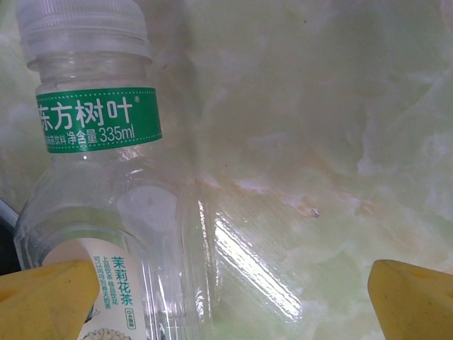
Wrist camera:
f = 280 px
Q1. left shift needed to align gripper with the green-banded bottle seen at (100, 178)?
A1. yes

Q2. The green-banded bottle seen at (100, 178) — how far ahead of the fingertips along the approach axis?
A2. 0.9 cm

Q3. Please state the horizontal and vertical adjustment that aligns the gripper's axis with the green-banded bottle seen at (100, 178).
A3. left by 4.3 cm, then up by 2.6 cm

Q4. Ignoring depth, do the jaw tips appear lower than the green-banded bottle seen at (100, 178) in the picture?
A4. yes

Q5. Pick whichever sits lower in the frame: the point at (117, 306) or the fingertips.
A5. the point at (117, 306)

